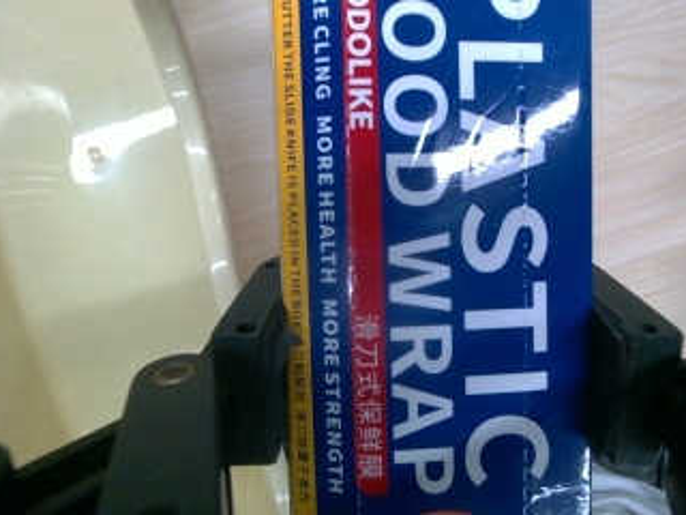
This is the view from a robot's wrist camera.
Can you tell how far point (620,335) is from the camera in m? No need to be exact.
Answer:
0.07
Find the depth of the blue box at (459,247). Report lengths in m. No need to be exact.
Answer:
0.08
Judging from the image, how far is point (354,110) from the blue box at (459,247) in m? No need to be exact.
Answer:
0.03
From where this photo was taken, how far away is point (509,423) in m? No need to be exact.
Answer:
0.08
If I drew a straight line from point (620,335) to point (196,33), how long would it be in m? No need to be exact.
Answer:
0.31
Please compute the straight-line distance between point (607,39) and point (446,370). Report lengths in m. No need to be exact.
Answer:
0.38
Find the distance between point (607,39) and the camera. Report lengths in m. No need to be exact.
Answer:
0.34
